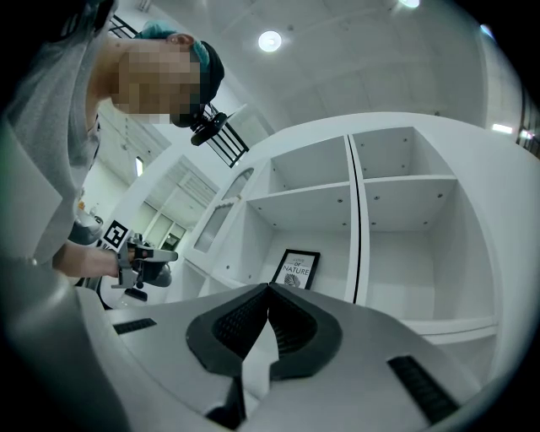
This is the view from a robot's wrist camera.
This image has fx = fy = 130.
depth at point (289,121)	3.59 m
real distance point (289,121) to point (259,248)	4.56 m
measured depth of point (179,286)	0.50 m
